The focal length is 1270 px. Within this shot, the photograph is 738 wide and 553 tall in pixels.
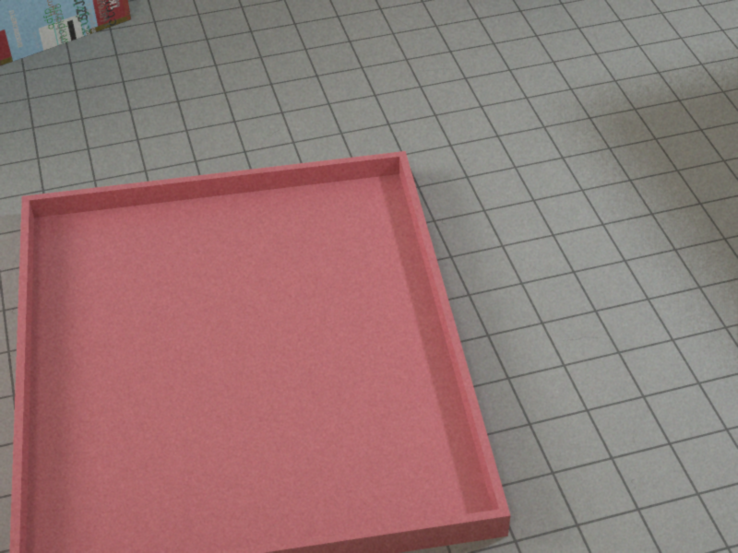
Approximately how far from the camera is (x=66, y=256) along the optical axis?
2.193 feet

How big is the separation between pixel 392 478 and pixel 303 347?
0.292 feet

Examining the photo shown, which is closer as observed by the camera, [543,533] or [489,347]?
[543,533]

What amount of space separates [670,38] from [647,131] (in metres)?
0.096

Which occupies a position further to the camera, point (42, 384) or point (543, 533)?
point (42, 384)

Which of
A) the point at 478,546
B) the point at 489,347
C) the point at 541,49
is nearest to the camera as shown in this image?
the point at 478,546

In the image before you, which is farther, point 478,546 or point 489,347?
point 489,347

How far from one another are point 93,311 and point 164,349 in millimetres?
46

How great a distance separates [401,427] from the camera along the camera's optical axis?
588 millimetres

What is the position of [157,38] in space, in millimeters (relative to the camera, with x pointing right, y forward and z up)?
(-135, 809, 152)

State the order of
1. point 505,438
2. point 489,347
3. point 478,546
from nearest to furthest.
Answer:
1. point 478,546
2. point 505,438
3. point 489,347

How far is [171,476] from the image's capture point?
1.871 feet

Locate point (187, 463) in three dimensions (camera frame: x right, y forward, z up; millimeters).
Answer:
(-82, 575, -84)

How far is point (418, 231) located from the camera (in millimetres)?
669

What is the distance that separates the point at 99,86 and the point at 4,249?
14.4cm

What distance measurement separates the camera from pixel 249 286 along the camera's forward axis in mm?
652

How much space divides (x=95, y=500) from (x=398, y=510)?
13.4 centimetres

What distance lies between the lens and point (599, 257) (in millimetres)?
668

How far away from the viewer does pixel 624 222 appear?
686 mm

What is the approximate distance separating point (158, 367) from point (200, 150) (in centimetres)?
16.5

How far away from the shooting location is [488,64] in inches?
30.94

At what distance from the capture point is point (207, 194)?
0.698 m

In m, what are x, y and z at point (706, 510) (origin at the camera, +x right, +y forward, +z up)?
(0.148, 0.558, -0.103)
